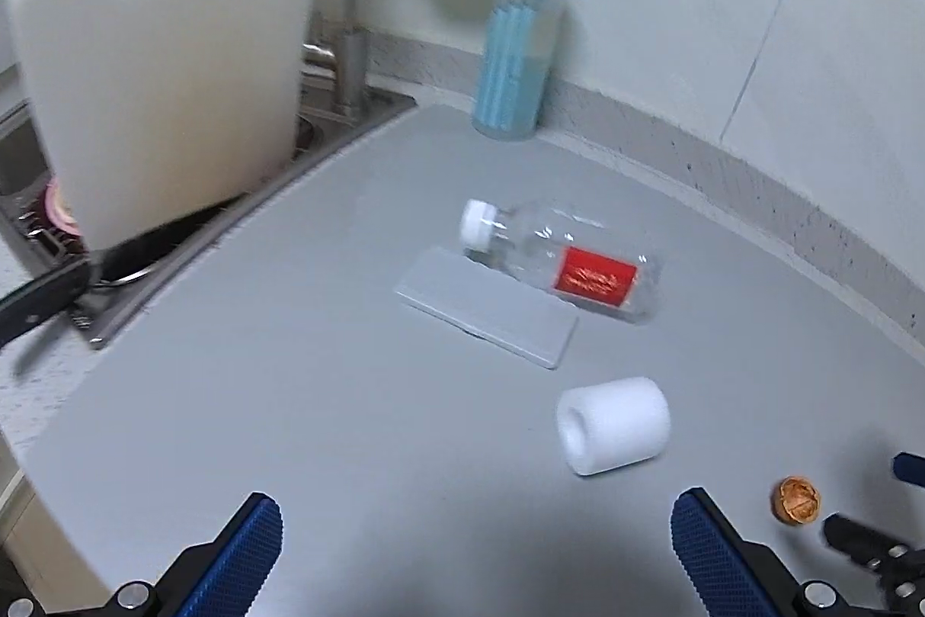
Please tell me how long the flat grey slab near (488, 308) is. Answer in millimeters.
Probably 111 mm.
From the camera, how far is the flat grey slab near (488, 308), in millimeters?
286 mm, roughly.
